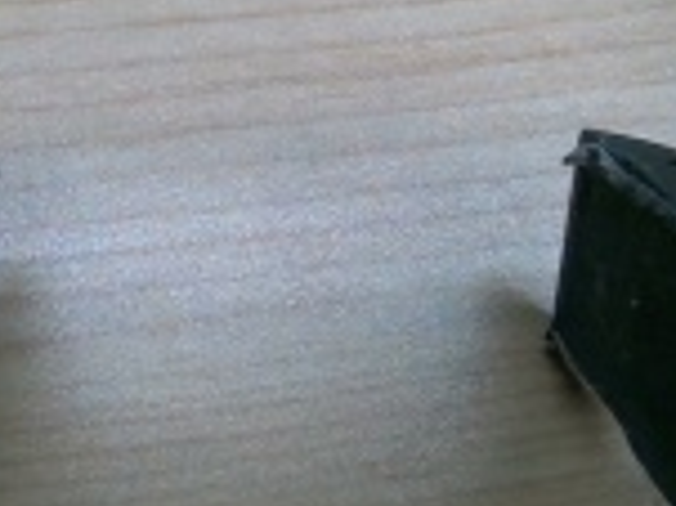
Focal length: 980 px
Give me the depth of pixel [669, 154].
The camera is 0.090m from pixel [669, 154].

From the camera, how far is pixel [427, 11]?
Estimated at 0.129m.

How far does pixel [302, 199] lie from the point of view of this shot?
Maybe 0.116m.

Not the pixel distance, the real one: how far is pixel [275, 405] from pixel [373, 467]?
It's about 0.012m.

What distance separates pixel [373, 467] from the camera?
Somewhere near 0.104m.

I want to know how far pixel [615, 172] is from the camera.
0.088m or so.

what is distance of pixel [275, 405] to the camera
Roughly 0.105m.

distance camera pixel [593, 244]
Approximately 0.091m.

